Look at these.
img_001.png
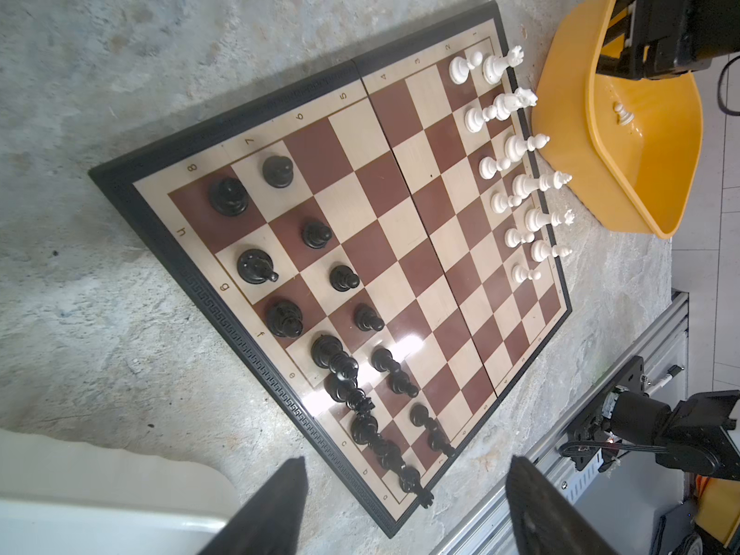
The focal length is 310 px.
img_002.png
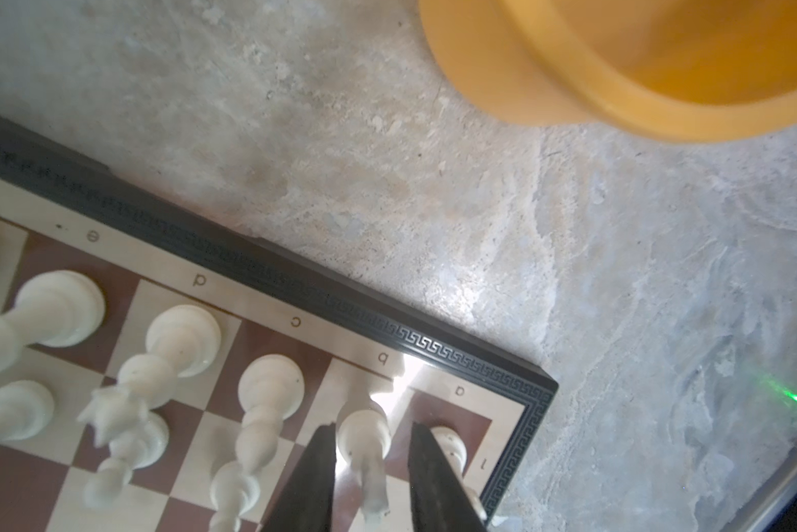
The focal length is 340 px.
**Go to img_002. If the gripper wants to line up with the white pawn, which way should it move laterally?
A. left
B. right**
A

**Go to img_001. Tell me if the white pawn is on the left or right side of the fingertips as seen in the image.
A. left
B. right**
B

